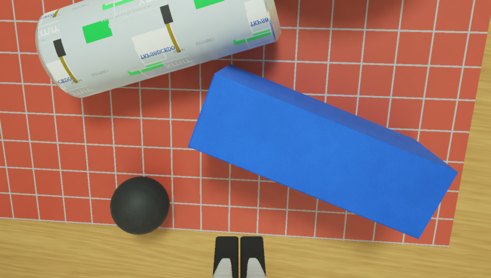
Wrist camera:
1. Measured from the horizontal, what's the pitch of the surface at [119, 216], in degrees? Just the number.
23
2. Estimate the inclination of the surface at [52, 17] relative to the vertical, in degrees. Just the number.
40
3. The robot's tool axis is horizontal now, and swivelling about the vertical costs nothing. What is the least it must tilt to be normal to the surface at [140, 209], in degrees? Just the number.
65
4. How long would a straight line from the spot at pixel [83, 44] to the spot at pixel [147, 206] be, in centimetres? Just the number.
10.6
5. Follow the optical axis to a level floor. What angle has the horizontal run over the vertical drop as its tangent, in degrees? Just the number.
16
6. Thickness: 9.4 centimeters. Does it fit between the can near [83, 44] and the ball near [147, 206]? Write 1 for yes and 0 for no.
0
